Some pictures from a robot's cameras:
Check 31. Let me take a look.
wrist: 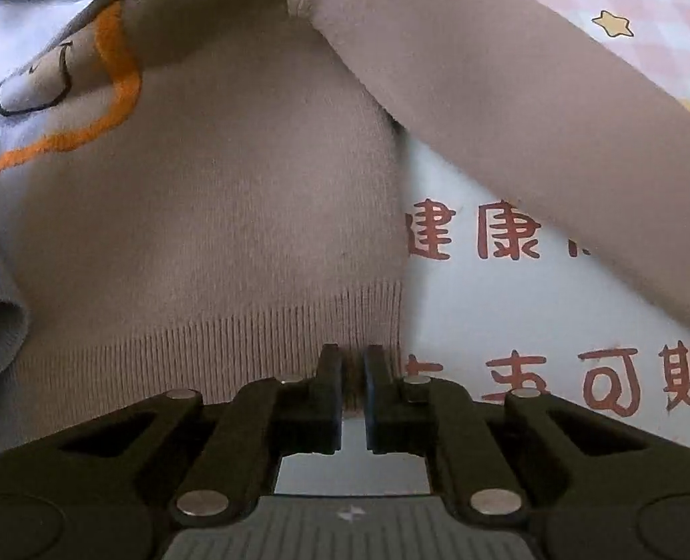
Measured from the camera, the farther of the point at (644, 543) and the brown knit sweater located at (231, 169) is the brown knit sweater located at (231, 169).
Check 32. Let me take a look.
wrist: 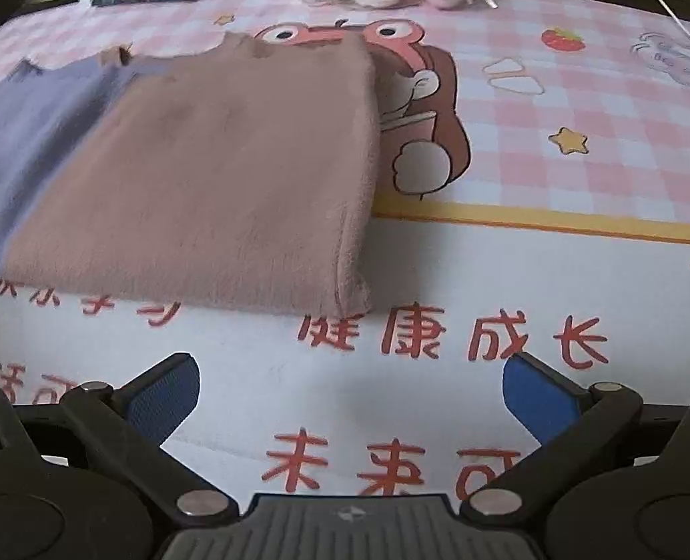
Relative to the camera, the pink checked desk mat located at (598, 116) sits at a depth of 11.1 in.
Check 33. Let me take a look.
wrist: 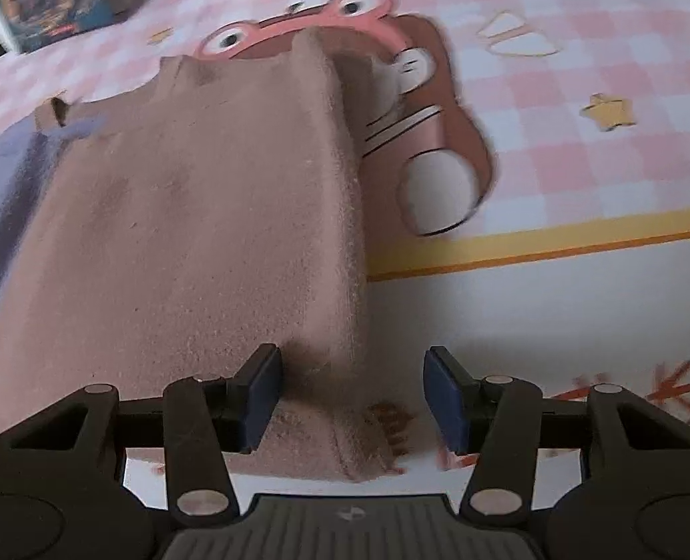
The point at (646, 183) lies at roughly 7.2 in from the camera.
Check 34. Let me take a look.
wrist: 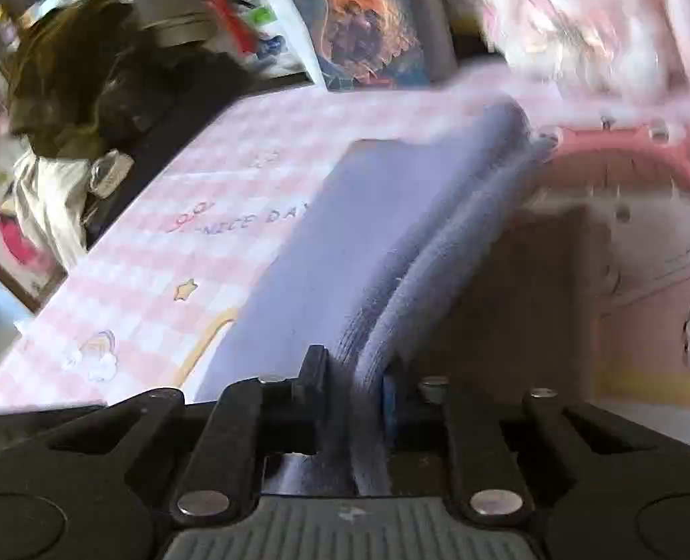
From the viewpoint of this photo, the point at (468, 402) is 3.4 in away.
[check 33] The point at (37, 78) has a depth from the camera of 14.8 in.
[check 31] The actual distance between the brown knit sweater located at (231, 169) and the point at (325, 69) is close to 2.6 in.
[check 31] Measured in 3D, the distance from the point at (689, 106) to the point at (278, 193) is 8.3 in.
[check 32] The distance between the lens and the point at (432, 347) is 8.0 in.
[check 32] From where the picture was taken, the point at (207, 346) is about 8.4 in away.
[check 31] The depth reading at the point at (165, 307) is 6.5 in.
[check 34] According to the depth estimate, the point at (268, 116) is 24.0 in from the camera.
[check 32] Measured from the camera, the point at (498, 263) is 8.9 in away.
